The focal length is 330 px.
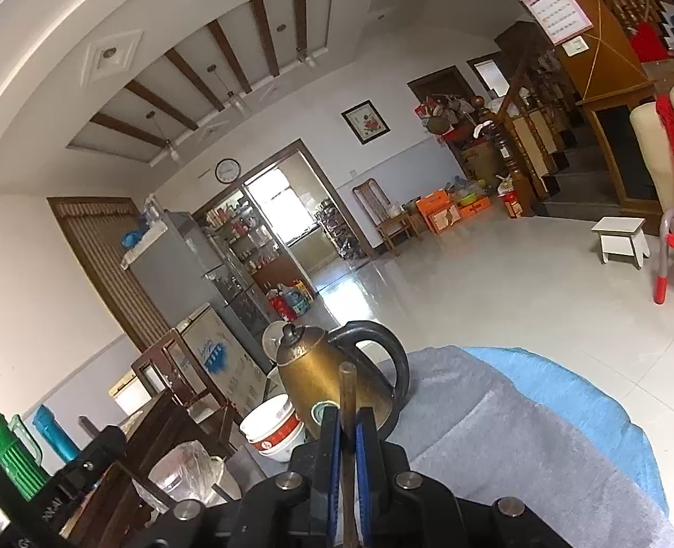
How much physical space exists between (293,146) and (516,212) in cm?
300.9

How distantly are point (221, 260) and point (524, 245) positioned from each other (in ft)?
9.851

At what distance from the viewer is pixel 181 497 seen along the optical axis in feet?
1.418

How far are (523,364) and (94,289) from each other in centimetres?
285.1

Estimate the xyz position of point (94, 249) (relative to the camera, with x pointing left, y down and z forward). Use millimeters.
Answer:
(2191, -325, 2414)

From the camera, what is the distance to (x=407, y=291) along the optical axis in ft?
9.290

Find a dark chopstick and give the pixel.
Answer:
[348, 386]

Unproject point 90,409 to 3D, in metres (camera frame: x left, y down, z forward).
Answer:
(1.527, 0.748, 1.472)

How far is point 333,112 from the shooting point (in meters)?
4.336

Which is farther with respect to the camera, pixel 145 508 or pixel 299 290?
pixel 299 290

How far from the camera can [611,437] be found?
235 mm

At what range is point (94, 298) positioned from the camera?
6.908ft

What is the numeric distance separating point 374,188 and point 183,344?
355.1 centimetres

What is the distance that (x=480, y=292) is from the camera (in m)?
2.063

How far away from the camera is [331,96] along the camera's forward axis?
4.280m

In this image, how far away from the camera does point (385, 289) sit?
325.5 centimetres

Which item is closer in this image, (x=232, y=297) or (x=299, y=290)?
(x=232, y=297)
